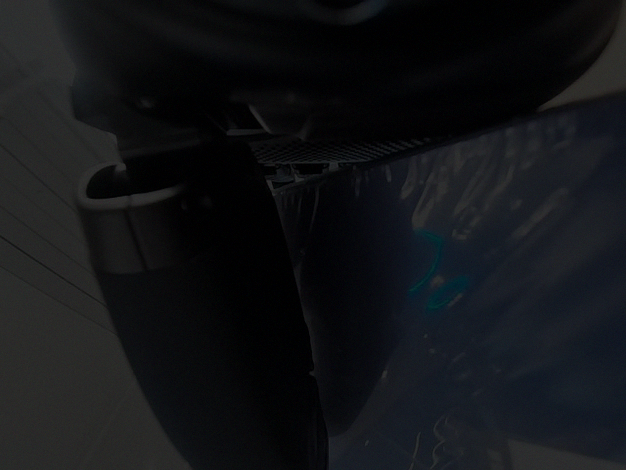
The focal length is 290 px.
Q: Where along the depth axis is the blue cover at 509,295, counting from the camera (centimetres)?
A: 8.0
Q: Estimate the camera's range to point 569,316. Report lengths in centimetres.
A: 7.4
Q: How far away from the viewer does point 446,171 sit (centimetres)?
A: 7.1
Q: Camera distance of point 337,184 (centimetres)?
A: 7.5
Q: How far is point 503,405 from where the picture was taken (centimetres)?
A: 8.3
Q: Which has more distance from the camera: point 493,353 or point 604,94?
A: point 493,353
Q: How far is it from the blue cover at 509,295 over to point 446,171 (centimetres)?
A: 3.9
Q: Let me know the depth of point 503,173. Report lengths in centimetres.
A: 7.0
